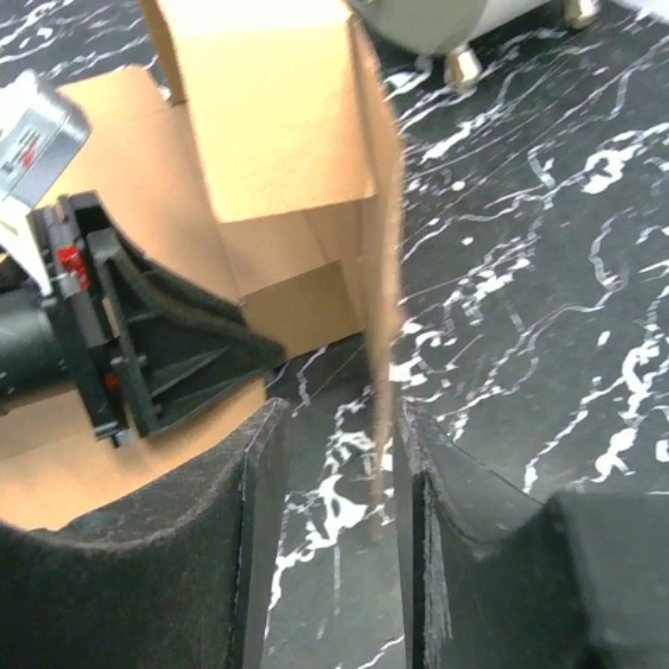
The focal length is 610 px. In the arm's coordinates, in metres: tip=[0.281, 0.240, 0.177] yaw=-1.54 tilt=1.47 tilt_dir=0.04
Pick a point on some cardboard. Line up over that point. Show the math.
Cardboard: at (243, 173)
Spot straight below the gripper: (377, 570)
Offset right in the image ≈ -0.031 m
Offset up in the image ≈ 0.086 m
Image right, in the arm's axes = (cos(yaw), sin(yaw)) = (cos(-1.54), sin(-1.54)) = (0.031, -1.000)
Image up, in the arm's axes = (-sin(yaw), cos(yaw)) = (1.000, 0.031)
Move = offset right × image right + offset up × image up = -0.031 × (0.031, -1.000) + 0.086 × (1.000, 0.031) = (0.085, 0.034) m
New position = tip + move = (0.281, 0.240) + (0.085, 0.034) = (0.366, 0.274) m
Length of the move = √(0.085² + 0.034²) = 0.092 m
Lined up before moving (within 0.02 m)? 0.092 ≥ 0.02, so no
